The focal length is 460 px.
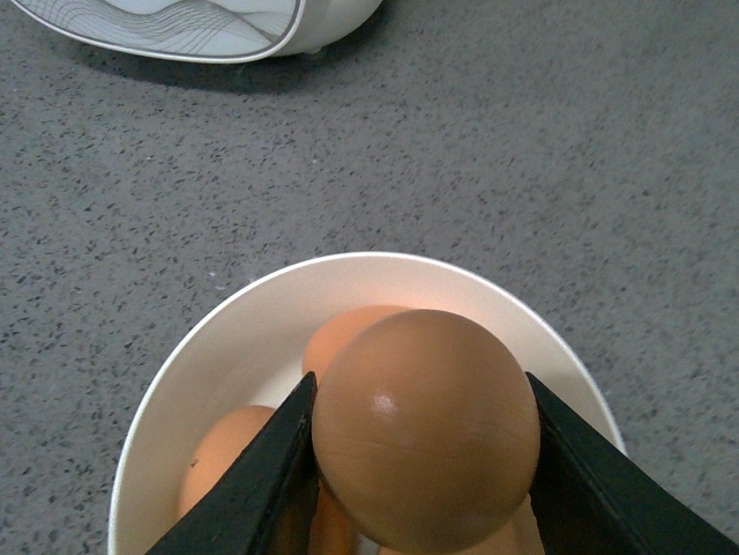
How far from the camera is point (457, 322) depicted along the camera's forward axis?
3.36 inches

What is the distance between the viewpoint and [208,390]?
0.401 feet

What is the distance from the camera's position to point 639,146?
225 mm

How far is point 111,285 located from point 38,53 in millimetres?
161

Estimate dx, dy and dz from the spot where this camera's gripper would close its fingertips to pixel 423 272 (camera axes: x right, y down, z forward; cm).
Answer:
(0.7, -2.6, 2.6)

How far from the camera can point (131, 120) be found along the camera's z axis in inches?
8.68

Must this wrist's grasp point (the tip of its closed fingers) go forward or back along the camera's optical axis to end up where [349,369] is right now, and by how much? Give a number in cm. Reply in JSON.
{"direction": "back", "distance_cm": 2.1}

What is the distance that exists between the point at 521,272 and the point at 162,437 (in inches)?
5.48

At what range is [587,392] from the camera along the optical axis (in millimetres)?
109

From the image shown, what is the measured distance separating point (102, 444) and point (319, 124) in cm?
16.2

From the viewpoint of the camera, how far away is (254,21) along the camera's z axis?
0.190 metres

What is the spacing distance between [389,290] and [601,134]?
167 mm

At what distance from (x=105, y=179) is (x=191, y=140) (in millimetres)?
41

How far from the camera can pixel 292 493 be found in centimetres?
7.4

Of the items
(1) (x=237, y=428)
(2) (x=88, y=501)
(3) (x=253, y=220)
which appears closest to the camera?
(1) (x=237, y=428)

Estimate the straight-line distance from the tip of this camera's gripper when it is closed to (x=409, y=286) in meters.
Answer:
0.036

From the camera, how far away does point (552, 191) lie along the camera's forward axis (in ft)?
0.681

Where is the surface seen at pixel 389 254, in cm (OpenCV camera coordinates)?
(0.5, -0.8, 12.6)

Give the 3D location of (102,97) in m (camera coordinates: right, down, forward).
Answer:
(-0.134, -0.093, 0.228)

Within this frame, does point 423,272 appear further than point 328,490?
Yes

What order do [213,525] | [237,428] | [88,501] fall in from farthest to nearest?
[88,501] → [237,428] → [213,525]

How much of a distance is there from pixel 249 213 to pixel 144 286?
0.165 feet

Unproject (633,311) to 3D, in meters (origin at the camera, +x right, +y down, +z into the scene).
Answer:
(0.102, 0.011, 0.177)

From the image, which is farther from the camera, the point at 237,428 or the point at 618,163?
the point at 618,163

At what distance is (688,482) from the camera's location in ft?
0.479

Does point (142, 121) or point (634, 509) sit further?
point (142, 121)

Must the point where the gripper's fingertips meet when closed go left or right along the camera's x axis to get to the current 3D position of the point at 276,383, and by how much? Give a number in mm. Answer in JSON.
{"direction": "left", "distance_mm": 35}
